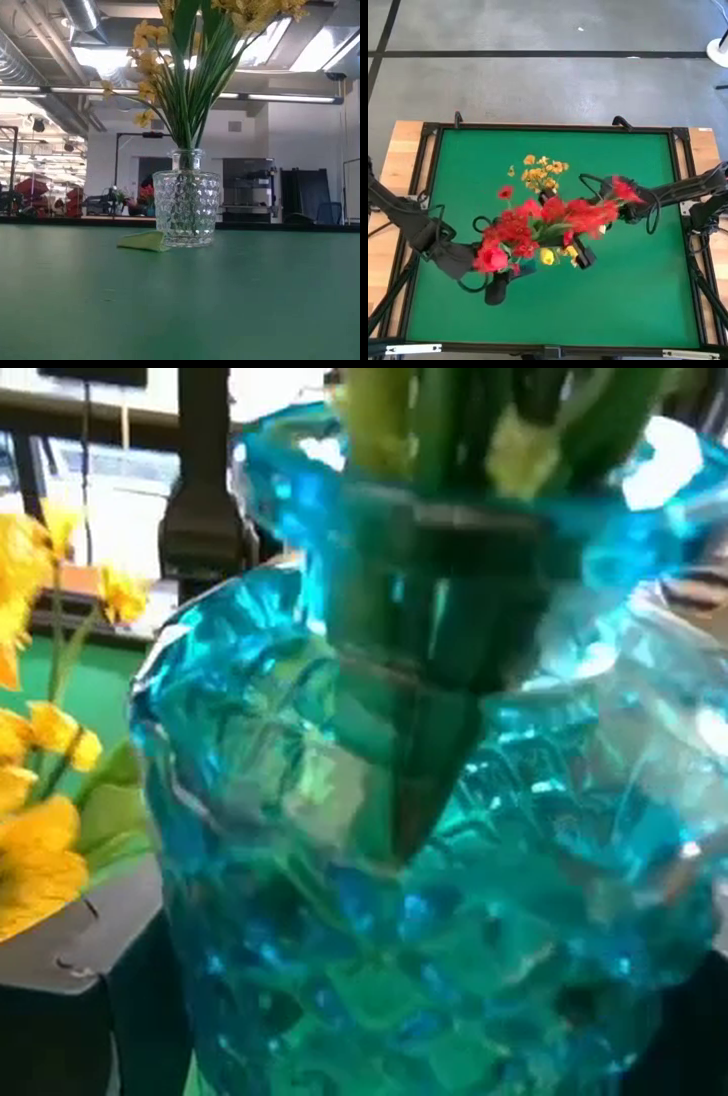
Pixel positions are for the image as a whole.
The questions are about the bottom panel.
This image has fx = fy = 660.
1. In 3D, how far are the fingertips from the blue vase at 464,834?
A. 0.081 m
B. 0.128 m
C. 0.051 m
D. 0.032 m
C
